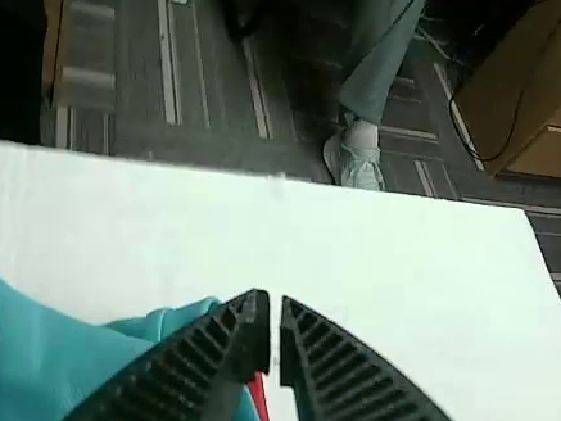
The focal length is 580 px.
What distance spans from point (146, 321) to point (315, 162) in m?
1.152

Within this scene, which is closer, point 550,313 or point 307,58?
point 550,313

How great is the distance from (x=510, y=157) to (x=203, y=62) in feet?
2.816

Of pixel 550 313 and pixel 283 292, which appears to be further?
pixel 550 313

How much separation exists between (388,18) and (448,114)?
63.0 cm

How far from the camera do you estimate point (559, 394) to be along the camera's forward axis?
0.374m

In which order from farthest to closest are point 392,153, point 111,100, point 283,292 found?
point 392,153, point 111,100, point 283,292

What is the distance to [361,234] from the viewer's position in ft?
1.295

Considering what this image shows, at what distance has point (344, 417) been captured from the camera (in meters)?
0.090

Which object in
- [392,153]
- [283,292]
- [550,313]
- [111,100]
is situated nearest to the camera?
[283,292]

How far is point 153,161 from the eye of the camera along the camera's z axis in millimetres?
1258

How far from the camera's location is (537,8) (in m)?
1.521

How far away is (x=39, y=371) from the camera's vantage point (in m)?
0.260

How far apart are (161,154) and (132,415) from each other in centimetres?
121.7

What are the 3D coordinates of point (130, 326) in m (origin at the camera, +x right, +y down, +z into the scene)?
(-0.077, 0.060, 0.299)

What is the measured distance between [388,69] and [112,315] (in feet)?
3.507

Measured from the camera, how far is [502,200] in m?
1.617

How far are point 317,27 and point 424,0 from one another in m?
0.587

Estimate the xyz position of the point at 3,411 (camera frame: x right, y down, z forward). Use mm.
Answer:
(-119, 87, 253)

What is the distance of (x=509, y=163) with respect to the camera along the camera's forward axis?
1.576m

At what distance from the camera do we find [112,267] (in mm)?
318

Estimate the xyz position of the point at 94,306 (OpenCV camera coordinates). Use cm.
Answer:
(-9.6, 4.9, 30.3)
